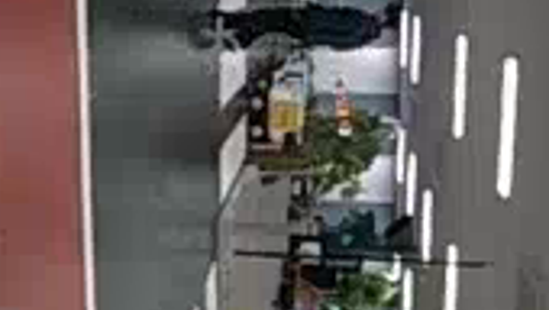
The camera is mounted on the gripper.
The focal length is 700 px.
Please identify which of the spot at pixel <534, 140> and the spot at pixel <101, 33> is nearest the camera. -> The spot at pixel <101, 33>.
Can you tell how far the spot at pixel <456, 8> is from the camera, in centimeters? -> Approx. 901 cm.
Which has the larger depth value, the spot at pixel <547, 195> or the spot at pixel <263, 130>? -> The spot at pixel <263, 130>.
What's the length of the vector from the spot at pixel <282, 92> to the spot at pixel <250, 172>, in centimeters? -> Approx. 124 cm.
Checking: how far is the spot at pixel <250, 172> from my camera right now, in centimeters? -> Approx. 870 cm.
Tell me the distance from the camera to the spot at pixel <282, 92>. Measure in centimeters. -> Approx. 923 cm.
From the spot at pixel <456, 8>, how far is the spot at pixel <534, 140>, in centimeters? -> Approx. 379 cm.
